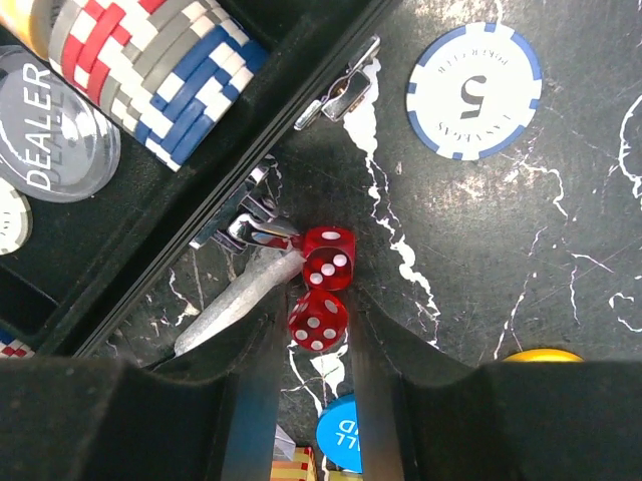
- Distance from the end of the fingers to the blue button, please.
- About 7.6 centimetres straight-line.
- What's the range from the camera to the red die located at (328, 246)?
- 13.2 centimetres, roughly.
